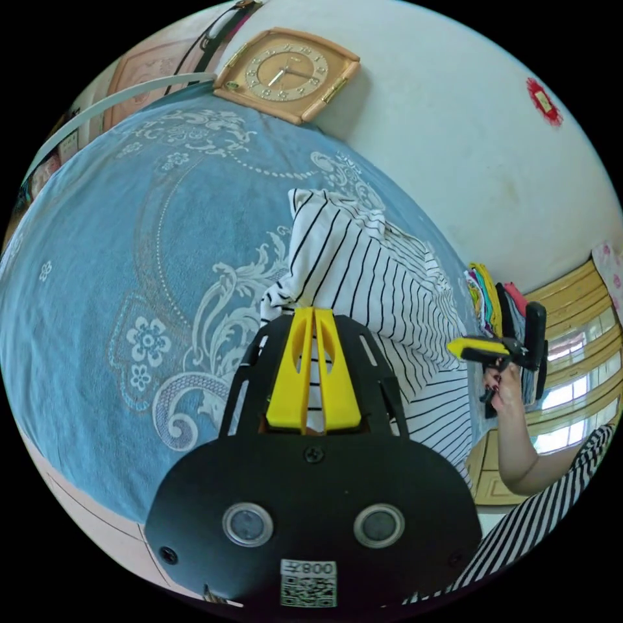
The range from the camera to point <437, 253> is 0.705 meters.
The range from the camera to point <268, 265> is 0.234 meters.
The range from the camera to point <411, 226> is 0.613 meters.
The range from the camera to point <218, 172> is 0.234 meters.
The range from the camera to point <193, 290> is 0.171 meters.
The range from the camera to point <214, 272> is 0.190 meters.
